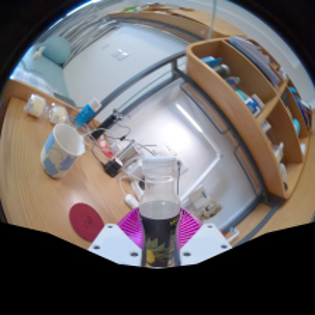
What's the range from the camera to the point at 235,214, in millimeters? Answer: 568
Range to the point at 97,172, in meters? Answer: 0.359
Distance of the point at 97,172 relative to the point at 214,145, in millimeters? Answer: 500
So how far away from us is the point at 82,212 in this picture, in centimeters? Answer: 19.7
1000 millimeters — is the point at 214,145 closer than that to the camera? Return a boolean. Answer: true
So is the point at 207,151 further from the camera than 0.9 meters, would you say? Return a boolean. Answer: false
